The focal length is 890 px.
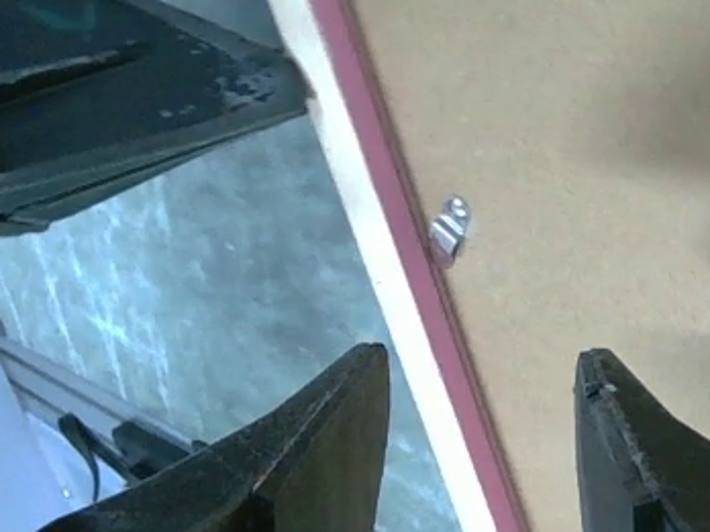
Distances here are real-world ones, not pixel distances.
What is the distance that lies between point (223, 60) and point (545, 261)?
8.7 cm

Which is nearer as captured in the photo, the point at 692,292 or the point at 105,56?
the point at 692,292

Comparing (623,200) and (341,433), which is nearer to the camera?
(341,433)

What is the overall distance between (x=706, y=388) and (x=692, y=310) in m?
0.019

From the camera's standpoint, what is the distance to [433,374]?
0.228 metres

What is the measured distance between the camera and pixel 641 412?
0.104m

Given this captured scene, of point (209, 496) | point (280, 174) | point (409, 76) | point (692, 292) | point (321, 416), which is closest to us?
point (209, 496)

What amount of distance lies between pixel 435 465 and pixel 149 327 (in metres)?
0.188

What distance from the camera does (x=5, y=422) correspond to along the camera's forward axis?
68.7cm

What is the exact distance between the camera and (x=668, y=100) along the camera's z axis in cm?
15.9

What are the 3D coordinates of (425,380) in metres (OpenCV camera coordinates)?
(0.019, 0.030, 0.232)

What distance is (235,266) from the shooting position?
1.094 ft

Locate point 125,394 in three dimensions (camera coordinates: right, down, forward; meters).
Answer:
(-0.121, 0.069, 0.508)

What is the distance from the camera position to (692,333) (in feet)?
0.582

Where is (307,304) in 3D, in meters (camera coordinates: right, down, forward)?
(-0.015, 0.013, 0.305)

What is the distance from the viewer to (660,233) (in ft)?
0.570

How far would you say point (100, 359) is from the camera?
513mm

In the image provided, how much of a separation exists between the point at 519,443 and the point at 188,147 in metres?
0.110

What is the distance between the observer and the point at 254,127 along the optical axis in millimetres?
214

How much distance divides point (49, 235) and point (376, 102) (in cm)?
31.3

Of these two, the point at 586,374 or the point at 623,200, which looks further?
the point at 623,200

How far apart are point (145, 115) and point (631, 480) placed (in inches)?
6.19

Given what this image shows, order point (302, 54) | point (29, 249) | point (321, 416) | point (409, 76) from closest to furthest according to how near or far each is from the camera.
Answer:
1. point (321, 416)
2. point (409, 76)
3. point (302, 54)
4. point (29, 249)
